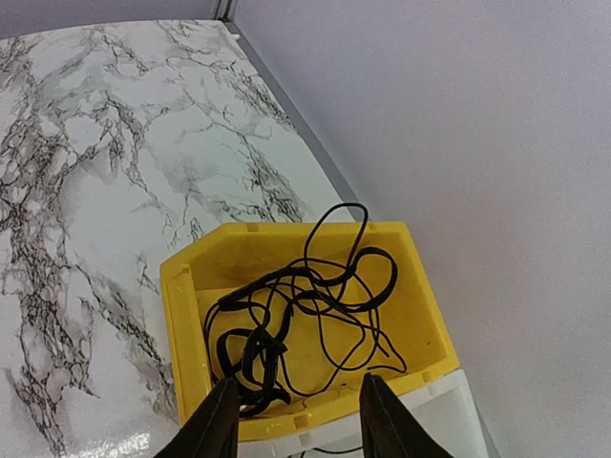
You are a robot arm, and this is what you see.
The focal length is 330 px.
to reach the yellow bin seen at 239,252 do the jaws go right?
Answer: no
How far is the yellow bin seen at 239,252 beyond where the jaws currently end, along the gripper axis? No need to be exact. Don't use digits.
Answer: five inches
